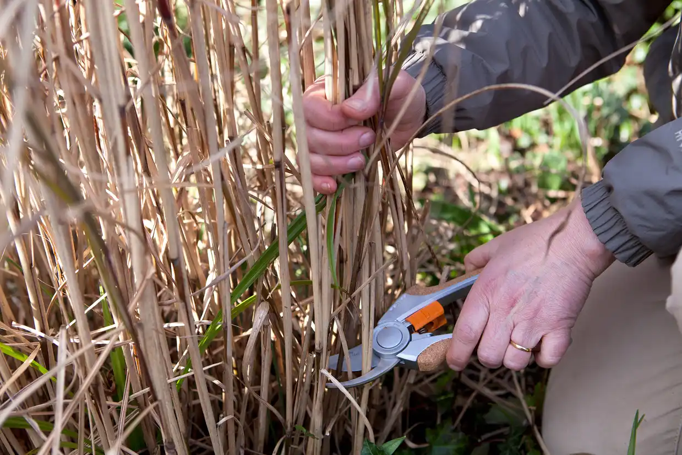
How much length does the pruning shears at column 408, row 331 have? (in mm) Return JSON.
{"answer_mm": 205}
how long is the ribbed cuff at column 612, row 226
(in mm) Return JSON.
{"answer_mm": 97}
